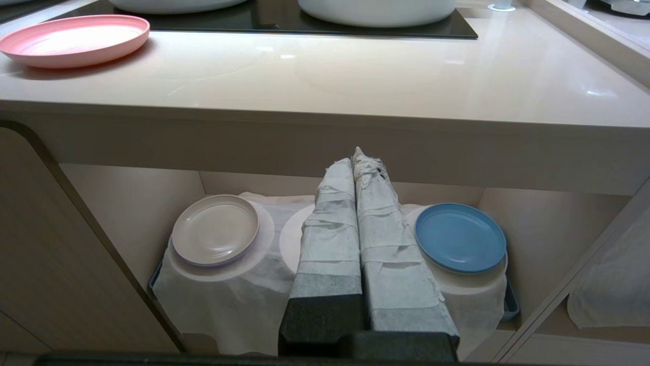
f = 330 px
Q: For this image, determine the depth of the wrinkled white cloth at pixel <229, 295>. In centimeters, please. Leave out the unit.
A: 67.3
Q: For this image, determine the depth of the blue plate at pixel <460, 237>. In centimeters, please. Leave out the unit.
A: 74.2
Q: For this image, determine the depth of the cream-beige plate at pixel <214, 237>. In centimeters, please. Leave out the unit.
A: 74.2
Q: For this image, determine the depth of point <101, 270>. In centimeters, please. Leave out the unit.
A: 62.3
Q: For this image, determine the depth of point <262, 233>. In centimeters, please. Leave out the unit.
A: 75.3
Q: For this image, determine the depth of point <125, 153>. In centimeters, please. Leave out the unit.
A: 42.7
